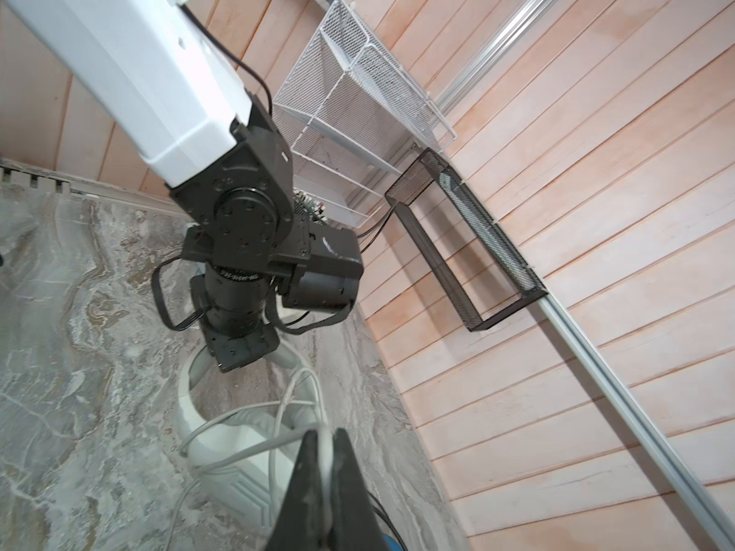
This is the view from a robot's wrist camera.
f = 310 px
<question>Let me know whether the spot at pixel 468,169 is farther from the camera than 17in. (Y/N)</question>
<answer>Y.</answer>
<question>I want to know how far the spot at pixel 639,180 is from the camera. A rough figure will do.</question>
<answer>24in.</answer>
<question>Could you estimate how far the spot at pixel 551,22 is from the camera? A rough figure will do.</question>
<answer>27in.</answer>
